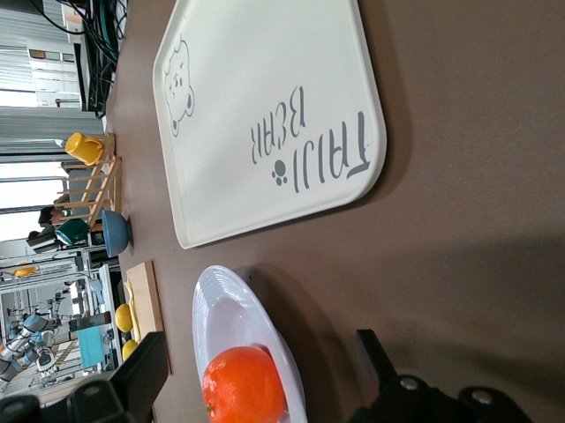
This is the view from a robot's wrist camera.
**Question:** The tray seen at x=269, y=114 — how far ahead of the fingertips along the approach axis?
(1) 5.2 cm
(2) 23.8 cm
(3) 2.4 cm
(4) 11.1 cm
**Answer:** (4)

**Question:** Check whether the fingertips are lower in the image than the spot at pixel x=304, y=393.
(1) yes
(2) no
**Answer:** (2)

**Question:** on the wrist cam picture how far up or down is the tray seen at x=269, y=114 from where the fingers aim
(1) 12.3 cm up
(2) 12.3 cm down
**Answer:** (1)

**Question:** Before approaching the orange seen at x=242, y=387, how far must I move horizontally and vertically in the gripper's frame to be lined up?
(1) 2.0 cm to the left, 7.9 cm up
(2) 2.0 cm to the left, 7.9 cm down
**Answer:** (2)

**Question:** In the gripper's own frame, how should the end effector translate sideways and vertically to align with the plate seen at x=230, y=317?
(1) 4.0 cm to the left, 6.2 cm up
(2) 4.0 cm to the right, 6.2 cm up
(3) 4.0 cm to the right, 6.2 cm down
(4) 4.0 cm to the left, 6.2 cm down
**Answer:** (4)

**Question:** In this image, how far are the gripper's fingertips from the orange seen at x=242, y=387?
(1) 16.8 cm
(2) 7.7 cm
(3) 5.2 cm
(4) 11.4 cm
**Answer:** (4)

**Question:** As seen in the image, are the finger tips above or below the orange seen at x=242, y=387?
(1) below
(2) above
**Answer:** (2)

